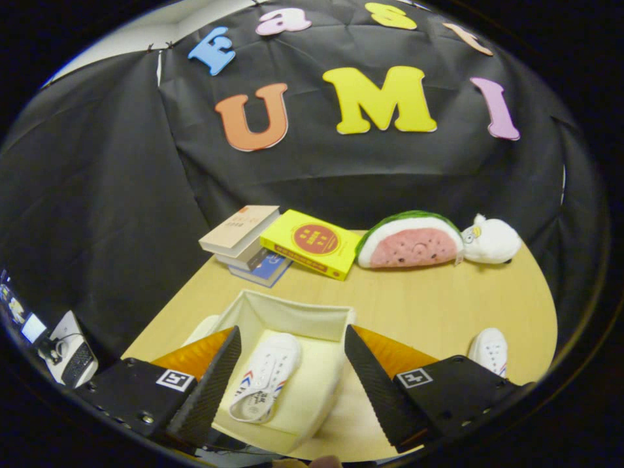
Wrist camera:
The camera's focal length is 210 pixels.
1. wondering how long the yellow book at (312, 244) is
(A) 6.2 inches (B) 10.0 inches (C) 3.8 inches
B
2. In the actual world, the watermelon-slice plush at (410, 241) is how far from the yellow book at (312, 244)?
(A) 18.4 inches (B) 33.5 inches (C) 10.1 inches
C
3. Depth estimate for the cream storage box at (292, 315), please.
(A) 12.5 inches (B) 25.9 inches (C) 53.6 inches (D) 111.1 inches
A
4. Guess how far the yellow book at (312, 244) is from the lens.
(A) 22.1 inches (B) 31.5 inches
A
